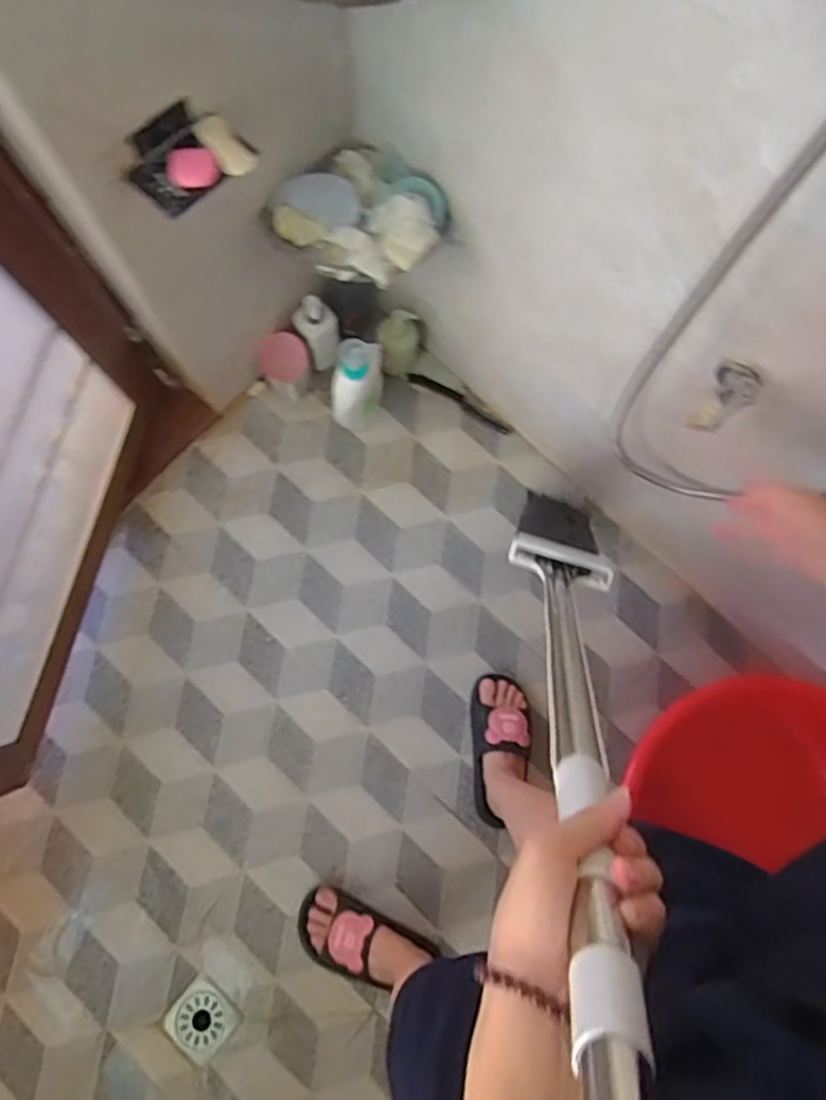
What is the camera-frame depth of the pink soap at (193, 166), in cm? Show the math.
Edges: (165, 172), (222, 172)
True span parallel to the image plane ~ 5.8 cm
Span in pixels = 222 - 165 = 57 px
Focal length ~ 680 px
Distance = focal length * true span / span in pixels = 680 * 5.8 / 57 = 69.2 cm
